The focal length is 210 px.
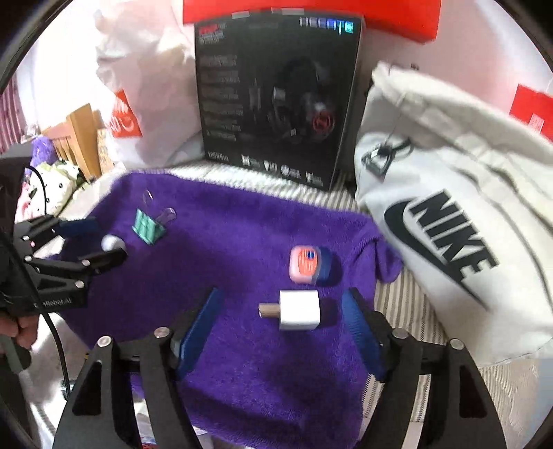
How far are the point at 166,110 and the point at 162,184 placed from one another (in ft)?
0.374

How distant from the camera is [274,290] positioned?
18.0 centimetres

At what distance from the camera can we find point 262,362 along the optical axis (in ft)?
0.455

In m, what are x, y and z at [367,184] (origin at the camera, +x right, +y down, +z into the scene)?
(0.100, -0.059, 0.228)

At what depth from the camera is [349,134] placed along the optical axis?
0.232 m

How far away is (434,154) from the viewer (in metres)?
0.157

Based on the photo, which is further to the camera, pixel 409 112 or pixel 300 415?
pixel 409 112

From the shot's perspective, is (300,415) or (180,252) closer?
(300,415)

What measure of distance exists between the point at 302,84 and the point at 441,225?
0.198m

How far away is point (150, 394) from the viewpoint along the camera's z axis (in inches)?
1.50

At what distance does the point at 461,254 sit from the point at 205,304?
0.184 metres

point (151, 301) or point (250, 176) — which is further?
point (250, 176)

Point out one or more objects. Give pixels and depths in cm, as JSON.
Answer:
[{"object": "teal binder clip", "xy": [148, 226], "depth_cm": 20.0}, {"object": "grey Nike bag", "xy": [448, 215], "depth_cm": 13.6}, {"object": "white plug adapter", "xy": [111, 243], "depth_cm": 17.3}, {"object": "purple towel", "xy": [242, 236], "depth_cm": 21.7}, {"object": "pink-orange block", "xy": [305, 264], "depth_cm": 17.8}, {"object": "black headset box", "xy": [276, 100], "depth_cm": 21.3}]

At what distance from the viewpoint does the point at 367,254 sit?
17.2cm

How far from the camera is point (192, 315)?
0.079 meters

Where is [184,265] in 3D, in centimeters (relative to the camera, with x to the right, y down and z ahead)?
(-9.4, 2.9, 19.1)

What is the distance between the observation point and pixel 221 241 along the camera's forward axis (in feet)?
0.696

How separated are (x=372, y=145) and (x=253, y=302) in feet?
0.683
